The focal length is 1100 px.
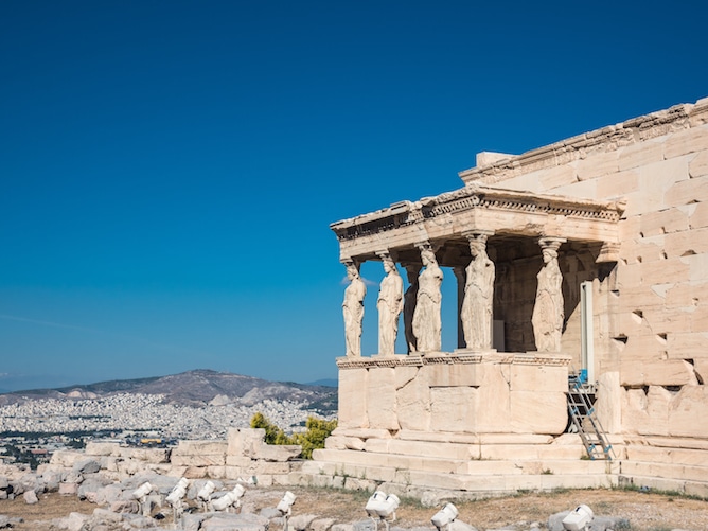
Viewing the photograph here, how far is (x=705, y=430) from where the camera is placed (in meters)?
15.9

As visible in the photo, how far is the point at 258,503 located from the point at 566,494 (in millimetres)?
4945

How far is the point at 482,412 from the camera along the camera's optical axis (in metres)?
16.7

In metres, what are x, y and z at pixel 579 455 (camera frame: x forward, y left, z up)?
(17.06, -3.48, -2.93)

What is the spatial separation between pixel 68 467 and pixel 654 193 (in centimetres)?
1353

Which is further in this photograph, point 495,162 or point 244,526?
point 495,162

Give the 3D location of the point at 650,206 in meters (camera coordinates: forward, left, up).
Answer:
(17.21, -4.62, 0.93)

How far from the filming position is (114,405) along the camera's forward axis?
6888 cm

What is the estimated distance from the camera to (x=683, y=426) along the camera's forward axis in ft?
53.6

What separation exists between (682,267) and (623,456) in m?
3.10

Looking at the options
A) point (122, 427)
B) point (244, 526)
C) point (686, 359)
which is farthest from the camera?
point (122, 427)

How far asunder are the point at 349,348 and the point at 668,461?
252 inches

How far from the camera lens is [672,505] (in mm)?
14675

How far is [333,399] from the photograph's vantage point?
61.9 meters

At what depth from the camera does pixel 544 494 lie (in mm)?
15831

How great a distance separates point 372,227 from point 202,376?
168ft

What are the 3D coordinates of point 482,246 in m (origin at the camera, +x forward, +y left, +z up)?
(17.26, -2.01, 0.30)

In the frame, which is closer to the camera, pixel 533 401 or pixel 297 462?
pixel 533 401

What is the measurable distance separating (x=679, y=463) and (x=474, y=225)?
465 cm

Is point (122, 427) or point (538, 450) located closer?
point (538, 450)

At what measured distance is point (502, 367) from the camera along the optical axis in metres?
16.9

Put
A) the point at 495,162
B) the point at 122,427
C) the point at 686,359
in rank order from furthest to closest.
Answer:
the point at 122,427, the point at 495,162, the point at 686,359

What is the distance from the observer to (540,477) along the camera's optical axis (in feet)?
53.3
